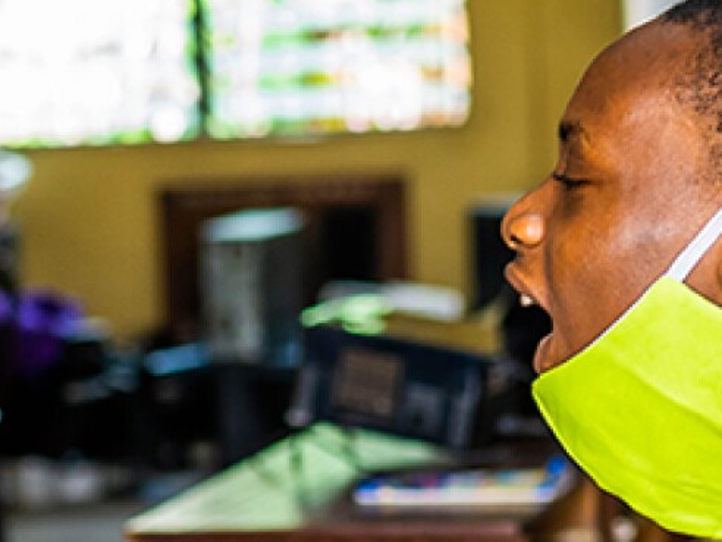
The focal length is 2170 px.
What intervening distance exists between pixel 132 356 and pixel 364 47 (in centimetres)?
215

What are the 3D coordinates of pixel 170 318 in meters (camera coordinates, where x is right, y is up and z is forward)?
(-0.83, -0.20, 9.44)

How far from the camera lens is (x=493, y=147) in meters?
9.29

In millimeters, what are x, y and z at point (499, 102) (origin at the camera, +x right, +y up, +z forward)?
(581, 712, 9286)

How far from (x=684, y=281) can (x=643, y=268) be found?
24 mm

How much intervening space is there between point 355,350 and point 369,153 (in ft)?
19.9

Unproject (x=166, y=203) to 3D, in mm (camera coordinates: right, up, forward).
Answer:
(-846, 295, 9444)

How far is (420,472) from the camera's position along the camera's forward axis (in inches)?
127

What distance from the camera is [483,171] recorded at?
9283 mm

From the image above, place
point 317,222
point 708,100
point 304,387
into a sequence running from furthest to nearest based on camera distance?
point 317,222 > point 304,387 > point 708,100

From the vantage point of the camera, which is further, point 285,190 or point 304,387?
point 285,190

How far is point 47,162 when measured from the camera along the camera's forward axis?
950cm

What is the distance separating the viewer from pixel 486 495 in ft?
9.86

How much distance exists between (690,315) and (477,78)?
8.11m

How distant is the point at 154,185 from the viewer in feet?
31.1

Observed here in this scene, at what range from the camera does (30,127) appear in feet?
31.4

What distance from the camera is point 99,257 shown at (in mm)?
9464

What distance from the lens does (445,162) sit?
9291 mm

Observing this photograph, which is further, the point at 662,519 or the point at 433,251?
the point at 433,251

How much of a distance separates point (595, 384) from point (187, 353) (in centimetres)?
665

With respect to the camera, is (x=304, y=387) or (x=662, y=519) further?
(x=304, y=387)

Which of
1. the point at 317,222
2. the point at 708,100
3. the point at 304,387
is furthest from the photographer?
the point at 317,222

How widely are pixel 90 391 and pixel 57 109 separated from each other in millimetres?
2436
